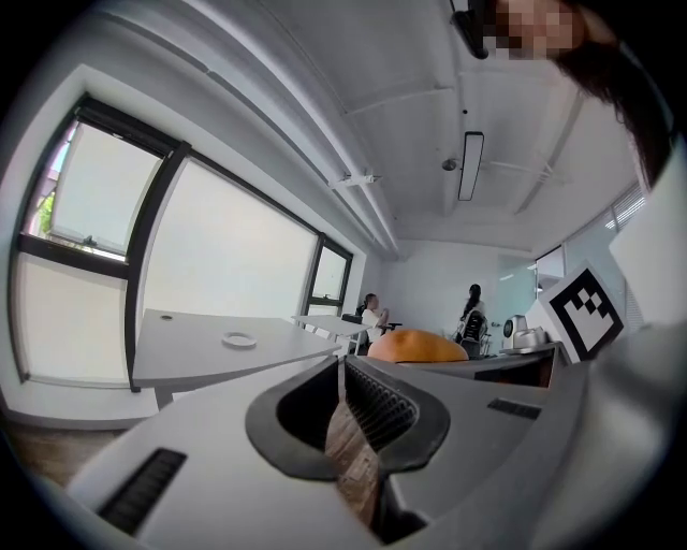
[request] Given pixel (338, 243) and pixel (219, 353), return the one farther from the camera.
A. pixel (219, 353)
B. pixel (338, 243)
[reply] B.
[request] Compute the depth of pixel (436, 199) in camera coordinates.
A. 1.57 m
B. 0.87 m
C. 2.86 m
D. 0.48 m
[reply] C.
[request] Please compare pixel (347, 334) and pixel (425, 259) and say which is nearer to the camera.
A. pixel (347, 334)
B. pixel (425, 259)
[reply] A.
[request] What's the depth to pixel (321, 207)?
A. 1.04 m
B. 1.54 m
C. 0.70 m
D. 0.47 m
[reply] B.
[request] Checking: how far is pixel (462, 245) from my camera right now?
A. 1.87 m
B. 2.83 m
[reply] B.
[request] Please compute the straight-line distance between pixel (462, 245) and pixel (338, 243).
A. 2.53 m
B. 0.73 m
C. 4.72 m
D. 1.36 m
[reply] A.
